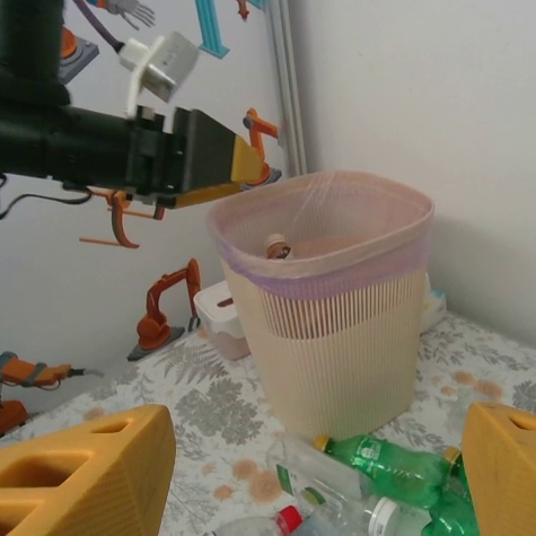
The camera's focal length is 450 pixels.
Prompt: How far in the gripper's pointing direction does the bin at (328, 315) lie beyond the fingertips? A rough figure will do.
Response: 0.33 metres.

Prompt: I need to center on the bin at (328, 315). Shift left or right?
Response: Right.

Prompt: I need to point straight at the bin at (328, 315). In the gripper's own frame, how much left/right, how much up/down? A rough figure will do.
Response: Right: 0.01 metres, down: 0.18 metres.

